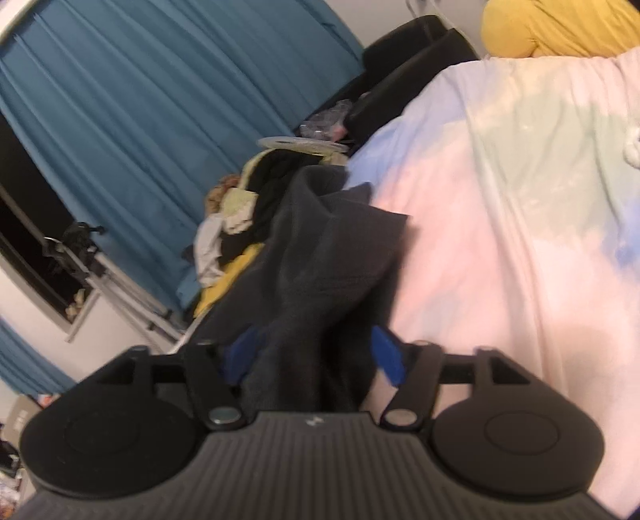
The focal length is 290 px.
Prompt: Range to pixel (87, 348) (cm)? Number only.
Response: 128.7

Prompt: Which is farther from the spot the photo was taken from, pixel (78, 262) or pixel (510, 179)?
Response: pixel (78, 262)

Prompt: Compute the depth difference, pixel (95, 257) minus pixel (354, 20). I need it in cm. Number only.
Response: -33.7

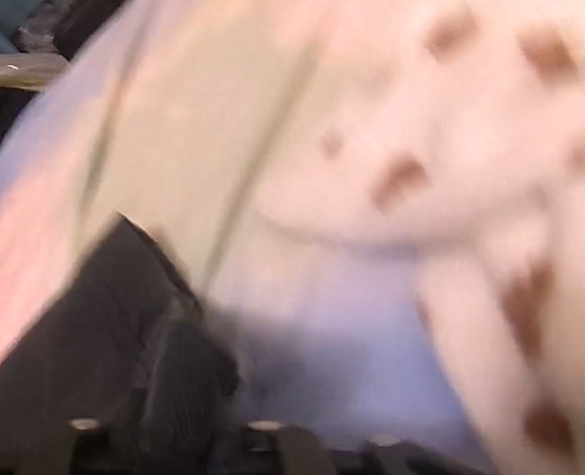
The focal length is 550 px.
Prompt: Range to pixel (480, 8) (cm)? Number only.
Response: 20.9

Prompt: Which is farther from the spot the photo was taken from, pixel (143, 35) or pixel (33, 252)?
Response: pixel (143, 35)

